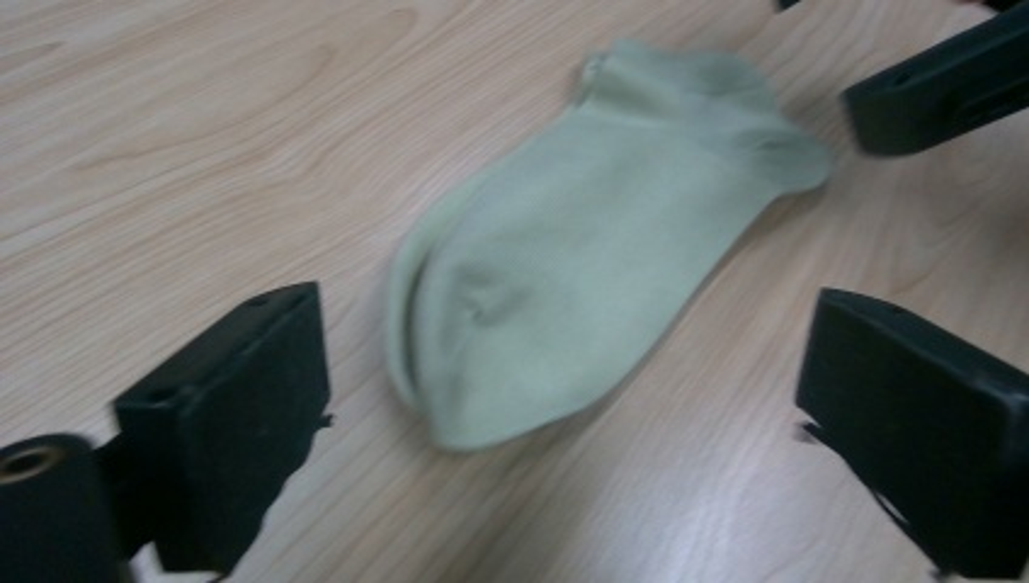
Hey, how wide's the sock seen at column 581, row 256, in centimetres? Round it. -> About 8 cm.
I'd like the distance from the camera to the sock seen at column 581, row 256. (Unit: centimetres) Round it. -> It's 17 cm away.
